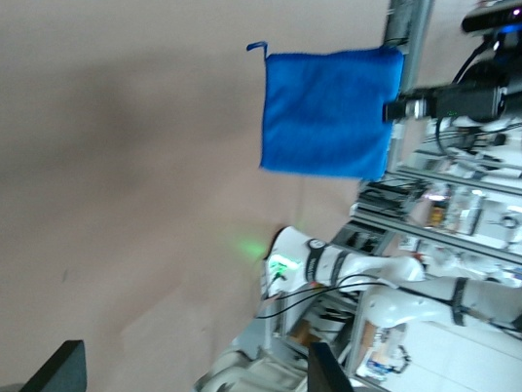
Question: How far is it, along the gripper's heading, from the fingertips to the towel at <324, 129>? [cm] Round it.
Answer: That'd be 30 centimeters.

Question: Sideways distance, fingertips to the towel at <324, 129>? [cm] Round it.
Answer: Probably 13 centimeters right.

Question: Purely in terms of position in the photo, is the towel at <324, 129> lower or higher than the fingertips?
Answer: In the photo, the towel at <324, 129> appears higher than the fingertips.

